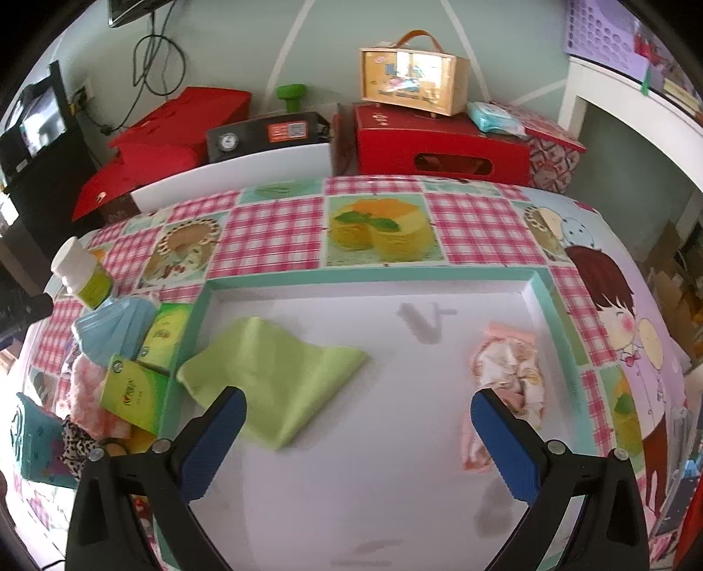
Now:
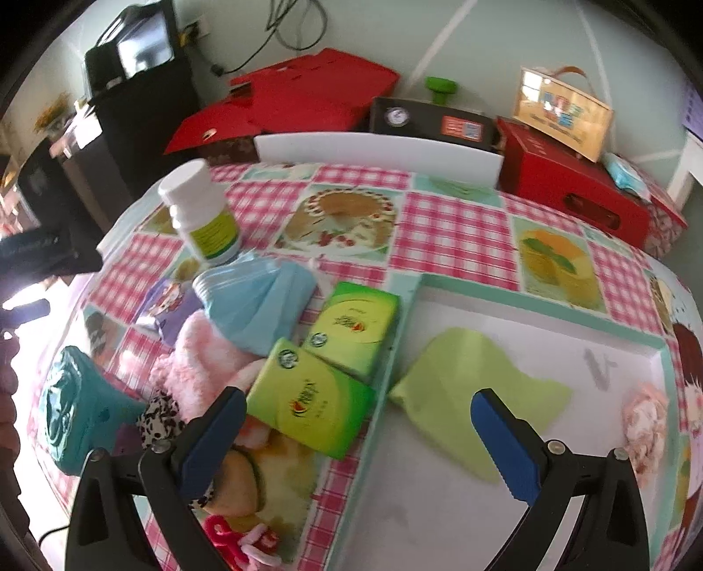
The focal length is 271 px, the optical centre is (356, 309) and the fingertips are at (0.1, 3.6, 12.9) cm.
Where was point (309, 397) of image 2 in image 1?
[131, 390]
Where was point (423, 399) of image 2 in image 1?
[204, 381]
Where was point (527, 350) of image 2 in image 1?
[318, 321]
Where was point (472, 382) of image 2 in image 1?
[249, 362]
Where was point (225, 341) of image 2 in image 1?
[96, 366]
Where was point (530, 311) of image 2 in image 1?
[325, 283]
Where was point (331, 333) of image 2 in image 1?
[151, 344]
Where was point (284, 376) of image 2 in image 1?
[116, 379]
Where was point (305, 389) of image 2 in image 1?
[128, 385]
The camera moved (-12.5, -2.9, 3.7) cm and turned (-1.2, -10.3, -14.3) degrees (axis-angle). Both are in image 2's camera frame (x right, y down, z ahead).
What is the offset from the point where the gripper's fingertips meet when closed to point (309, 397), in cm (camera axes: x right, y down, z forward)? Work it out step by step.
Same point in image 1: (131, 390)
Lens distortion: too large to triangulate
Depth: about 13.5 cm
Right of the camera: about -2.5 cm
Down from the camera: about 4.6 cm
From the fingertips = (right, down, depth) - fingertips = (-2.5, 4.6, 13.5) - (0.1, 3.6, 12.9) = (-2.6, 1.0, 0.6) cm
Between the fingers? maybe
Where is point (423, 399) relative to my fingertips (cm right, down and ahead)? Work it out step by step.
Same point in image 1: (204, 381)
Lens distortion: too large to triangulate
Depth: about 14.4 cm
Right of the camera: about 3.8 cm
Down from the camera: about 5.1 cm
From the fingertips = (right, down, depth) - fingertips = (3.8, 5.1, 14.4) - (0.1, 3.6, 12.9) = (3.7, 1.5, 1.5) cm
Between the fingers? maybe
